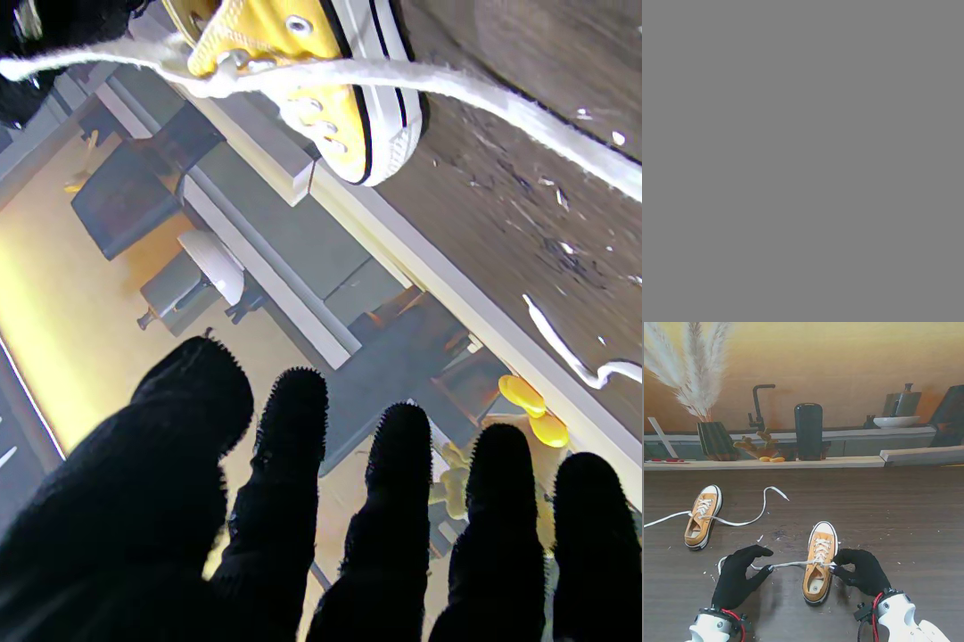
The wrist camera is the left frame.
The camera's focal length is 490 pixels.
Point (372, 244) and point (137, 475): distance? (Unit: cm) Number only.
51.6
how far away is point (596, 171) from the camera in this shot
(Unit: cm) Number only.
15.4
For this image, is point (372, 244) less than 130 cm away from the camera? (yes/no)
Yes
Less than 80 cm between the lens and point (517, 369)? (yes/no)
Yes
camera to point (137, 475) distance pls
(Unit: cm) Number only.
6.2
